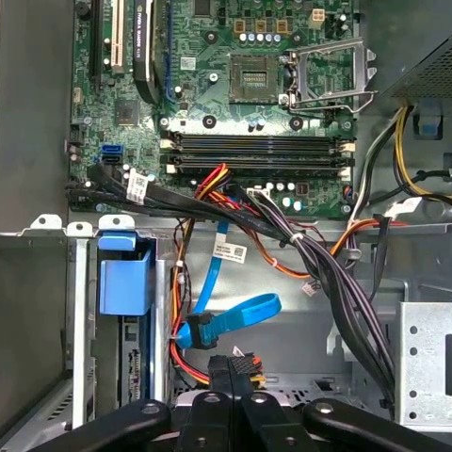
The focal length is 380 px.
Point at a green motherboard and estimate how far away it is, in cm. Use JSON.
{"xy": [235, 56], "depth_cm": 32.1}
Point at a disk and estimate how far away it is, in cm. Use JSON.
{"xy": [123, 283], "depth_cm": 18.0}
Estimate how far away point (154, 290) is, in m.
0.19
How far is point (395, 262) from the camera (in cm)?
24.4
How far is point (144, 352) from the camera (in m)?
0.19
